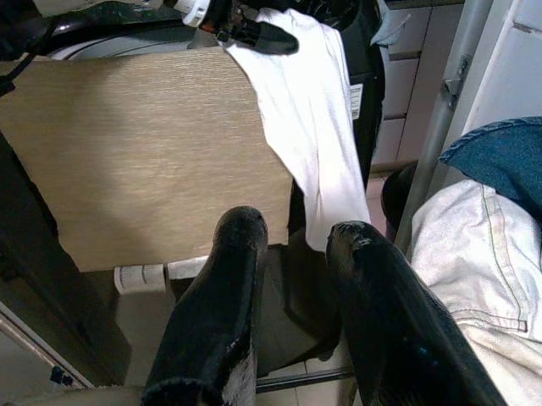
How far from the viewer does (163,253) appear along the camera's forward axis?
498 millimetres

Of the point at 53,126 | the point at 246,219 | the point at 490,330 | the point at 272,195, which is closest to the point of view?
the point at 246,219

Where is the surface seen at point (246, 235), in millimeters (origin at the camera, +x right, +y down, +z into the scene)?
(-6, 9, 81)

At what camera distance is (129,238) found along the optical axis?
47.7cm

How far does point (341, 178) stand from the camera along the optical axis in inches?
16.80

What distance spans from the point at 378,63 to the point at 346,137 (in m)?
0.11

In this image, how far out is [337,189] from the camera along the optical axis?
0.43m

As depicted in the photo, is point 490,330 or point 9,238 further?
point 9,238

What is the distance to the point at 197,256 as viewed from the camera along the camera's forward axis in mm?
509

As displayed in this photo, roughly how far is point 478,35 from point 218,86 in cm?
28.6

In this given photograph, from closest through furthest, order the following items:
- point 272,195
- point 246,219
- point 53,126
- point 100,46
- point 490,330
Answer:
point 246,219, point 490,330, point 53,126, point 272,195, point 100,46

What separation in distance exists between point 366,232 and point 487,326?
24.2 centimetres

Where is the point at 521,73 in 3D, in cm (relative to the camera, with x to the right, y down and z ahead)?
(24.0, -12.2, 32.9)

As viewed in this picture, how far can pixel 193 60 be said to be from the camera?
1.216 feet

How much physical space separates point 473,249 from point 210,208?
313mm

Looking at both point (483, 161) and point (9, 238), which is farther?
point (9, 238)

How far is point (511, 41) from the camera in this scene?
331mm

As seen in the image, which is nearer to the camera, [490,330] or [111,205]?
[490,330]

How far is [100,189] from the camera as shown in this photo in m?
0.43

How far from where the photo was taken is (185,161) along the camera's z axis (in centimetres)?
42.5

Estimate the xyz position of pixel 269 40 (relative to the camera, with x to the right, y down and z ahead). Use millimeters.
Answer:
(-4, -173, 368)

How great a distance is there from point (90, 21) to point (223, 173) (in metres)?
0.47

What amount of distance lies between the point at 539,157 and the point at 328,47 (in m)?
0.24
